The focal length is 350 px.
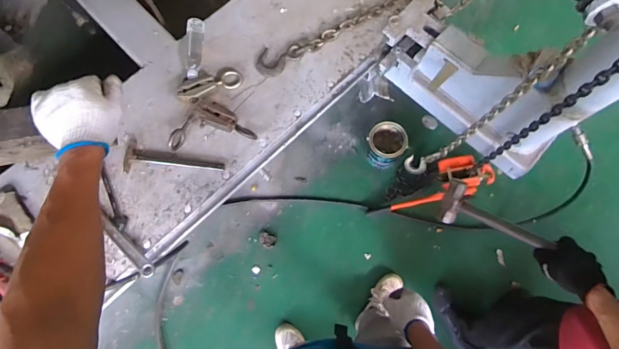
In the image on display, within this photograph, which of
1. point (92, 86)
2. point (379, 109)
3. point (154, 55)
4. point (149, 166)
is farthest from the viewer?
point (379, 109)

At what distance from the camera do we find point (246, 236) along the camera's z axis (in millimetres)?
1577

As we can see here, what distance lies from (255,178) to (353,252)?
57.2cm

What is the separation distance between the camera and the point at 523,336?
987mm

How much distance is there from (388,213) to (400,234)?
4.12 inches

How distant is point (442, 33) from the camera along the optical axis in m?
1.17

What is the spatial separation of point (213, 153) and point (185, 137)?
0.325 feet

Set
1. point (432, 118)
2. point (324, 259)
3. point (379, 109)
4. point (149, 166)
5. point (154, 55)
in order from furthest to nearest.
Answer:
point (379, 109) → point (324, 259) → point (432, 118) → point (154, 55) → point (149, 166)

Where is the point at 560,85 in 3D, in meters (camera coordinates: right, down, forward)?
(0.668, -0.238, 0.933)

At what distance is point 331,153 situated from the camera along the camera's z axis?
167.2 cm

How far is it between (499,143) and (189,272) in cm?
134.7

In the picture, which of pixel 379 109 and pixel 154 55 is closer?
pixel 154 55

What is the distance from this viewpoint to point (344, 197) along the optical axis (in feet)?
5.23

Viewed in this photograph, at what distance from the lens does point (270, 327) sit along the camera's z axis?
1480 millimetres

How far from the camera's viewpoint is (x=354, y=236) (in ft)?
5.07

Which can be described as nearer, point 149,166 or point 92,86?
point 92,86

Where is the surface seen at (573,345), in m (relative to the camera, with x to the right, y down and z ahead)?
(0.547, 0.353, 0.725)

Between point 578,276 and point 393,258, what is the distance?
92.0cm

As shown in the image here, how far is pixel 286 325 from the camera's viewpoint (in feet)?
4.82

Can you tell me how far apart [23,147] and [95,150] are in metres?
0.17

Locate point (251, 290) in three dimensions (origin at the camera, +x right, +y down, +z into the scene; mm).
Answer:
(-253, 507, 1530)

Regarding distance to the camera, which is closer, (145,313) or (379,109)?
(145,313)

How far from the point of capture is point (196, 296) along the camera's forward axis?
60.43 inches
